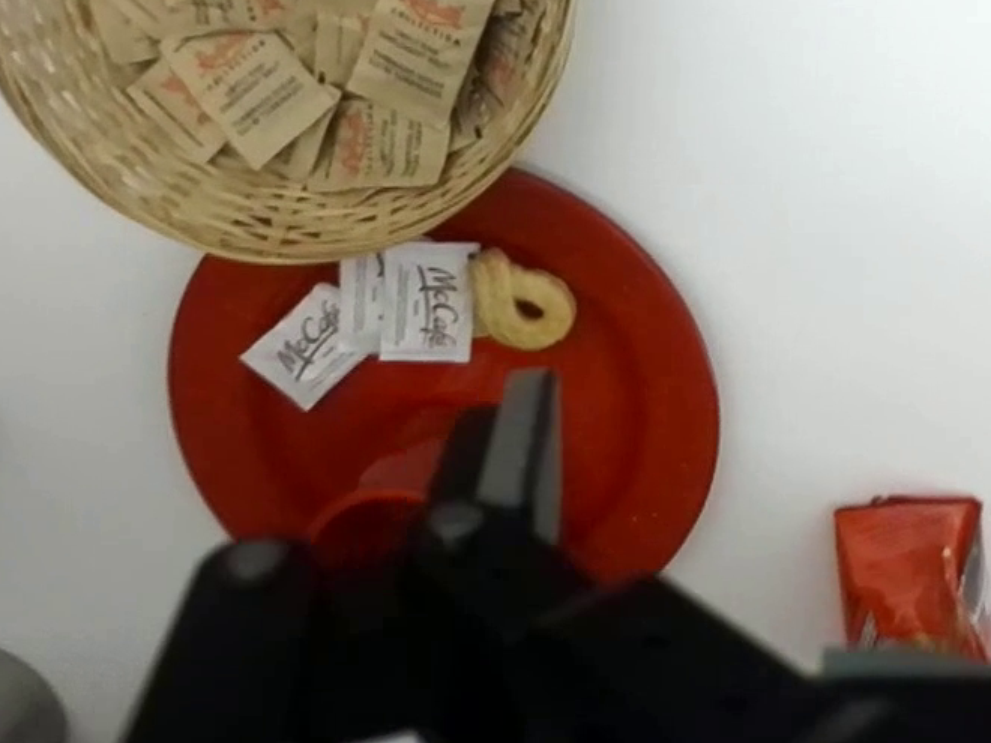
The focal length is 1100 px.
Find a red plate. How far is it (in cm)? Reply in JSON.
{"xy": [277, 460], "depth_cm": 53.4}
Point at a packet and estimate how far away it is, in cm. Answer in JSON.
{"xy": [263, 99], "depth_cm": 43.2}
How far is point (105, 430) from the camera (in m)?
0.548
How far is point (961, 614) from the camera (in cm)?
45.3
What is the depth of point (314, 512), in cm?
54.0
